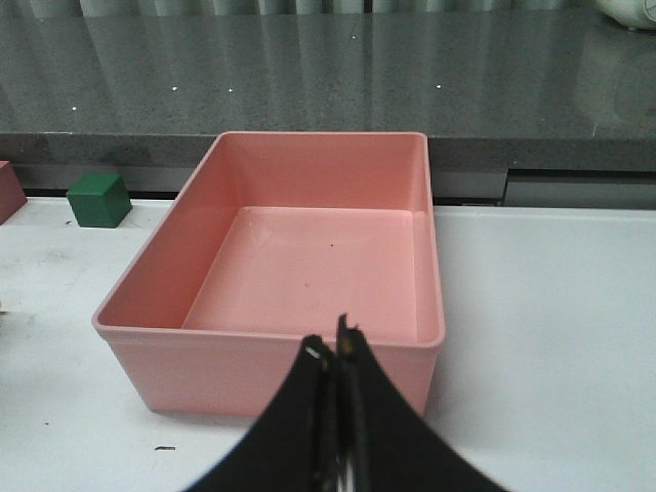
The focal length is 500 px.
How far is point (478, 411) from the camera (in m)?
0.402
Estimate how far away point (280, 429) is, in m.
0.076
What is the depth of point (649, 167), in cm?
57.9
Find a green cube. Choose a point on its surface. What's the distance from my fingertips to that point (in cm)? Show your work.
Where the fingertips would meet: at (337, 372), depth ≈ 11.7 cm
Green cube: at (98, 199), depth ≈ 60.9 cm
Forward = object depth - fingertip depth = 60.9 - 11.7 = 49.2 cm
Right of the fingertips ≈ -27.4 cm
Down from the fingertips ≈ -7.4 cm
Distance = √(forward² + right² + down²) = √(49.2² + (-27.4)² + (-7.4)²) = 56.8 cm
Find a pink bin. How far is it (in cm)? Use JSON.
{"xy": [292, 231], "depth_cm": 60.2}
